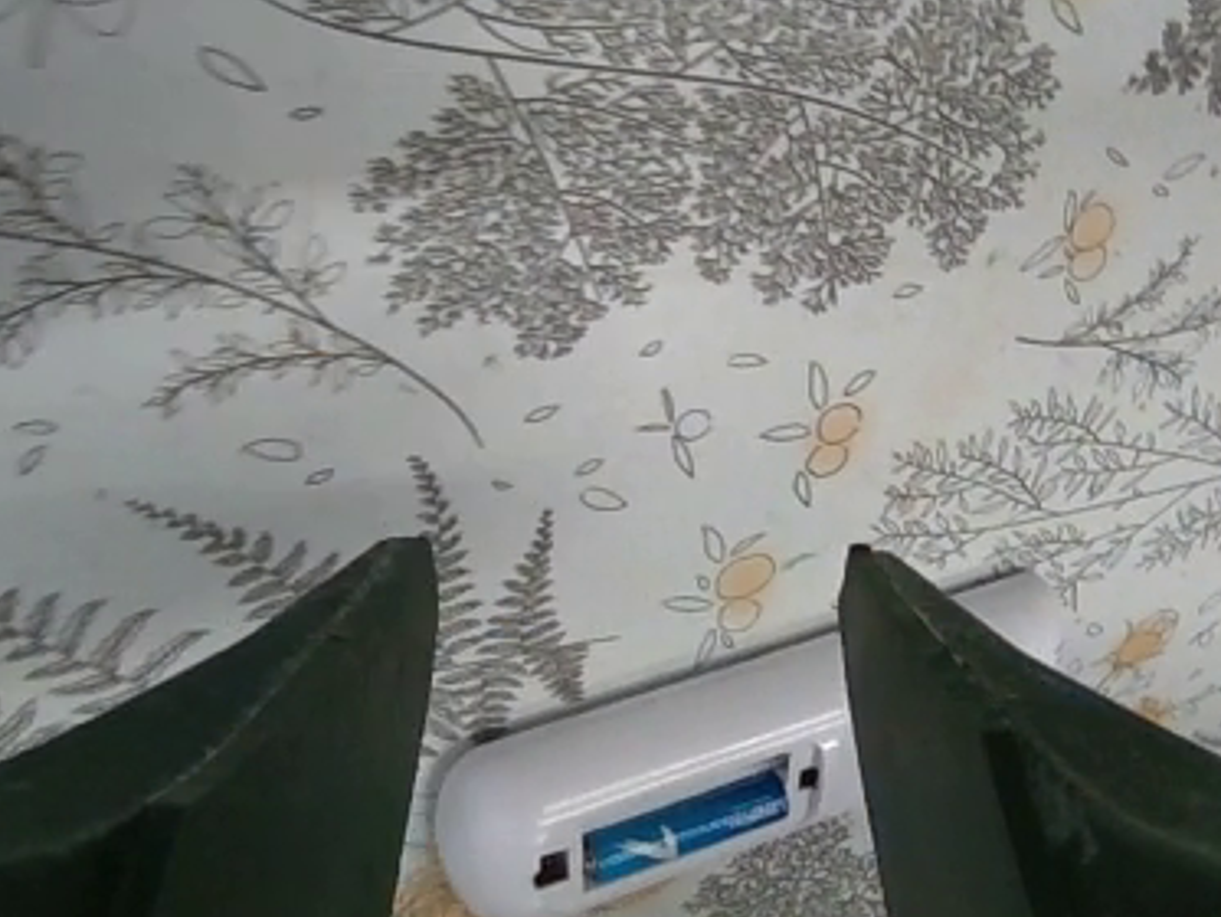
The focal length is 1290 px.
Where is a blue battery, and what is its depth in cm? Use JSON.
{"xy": [626, 849], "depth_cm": 25.4}
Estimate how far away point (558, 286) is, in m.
0.203
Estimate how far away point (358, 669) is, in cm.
11.2
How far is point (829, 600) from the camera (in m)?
0.270
